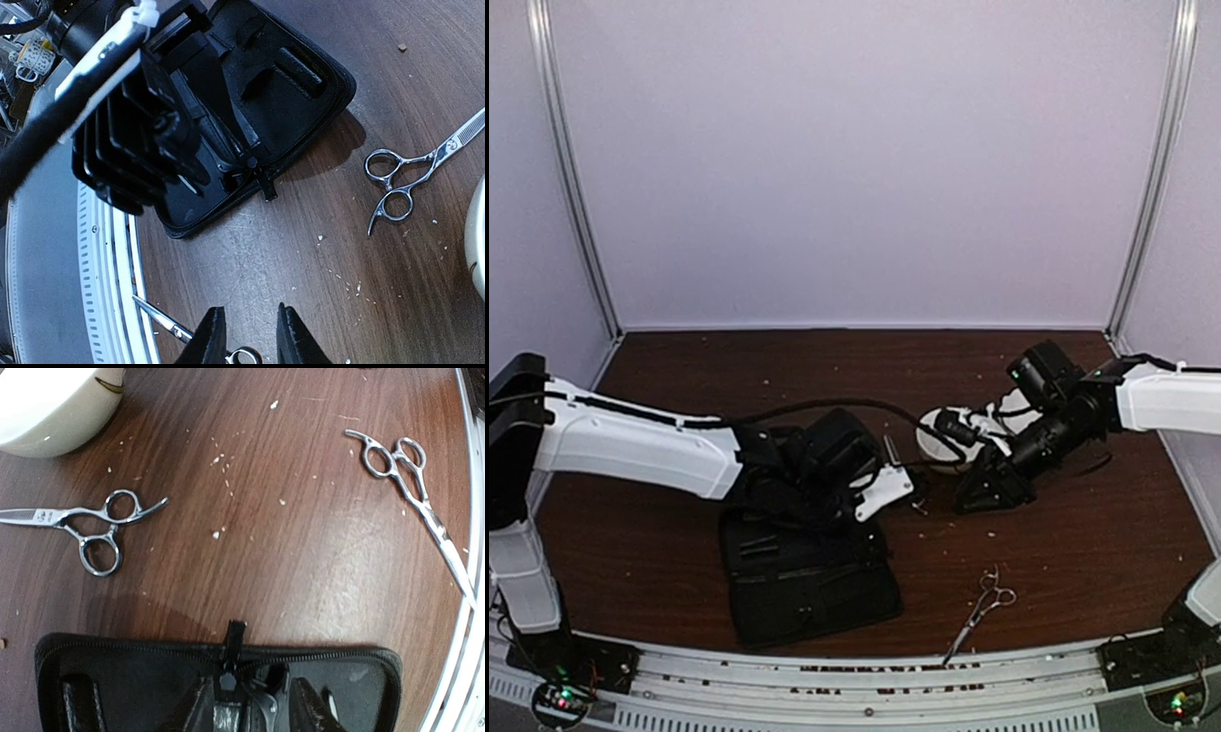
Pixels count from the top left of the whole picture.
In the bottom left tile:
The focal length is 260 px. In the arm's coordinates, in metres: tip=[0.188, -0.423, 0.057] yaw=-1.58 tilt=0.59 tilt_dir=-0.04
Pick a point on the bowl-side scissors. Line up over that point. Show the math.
Bowl-side scissors: pixel (47, 516)
Where the gripper would land: (250, 668)
Error right in the picture ≈ -0.143 m
Error up in the picture ≈ 0.088 m
Picture right, in the arm's axes = (cos(yaw), sin(yaw)) = (cos(-1.58), sin(-1.58)) = (-0.009, -1.000)
Picture up, in the arm's axes = (-sin(yaw), cos(yaw)) = (1.000, -0.009)
Move = error right · picture right + error up · picture up = -0.143 · (-0.009, -1.000) + 0.088 · (1.000, -0.009) = (0.089, 0.142) m
Target = tip + move = (0.188, -0.423) + (0.089, 0.142) = (0.277, -0.281) m
Length of the move = √(0.089² + 0.142²) = 0.168 m
Lined up before the move (within 0.02 m)? 0.168 ≥ 0.02, so no
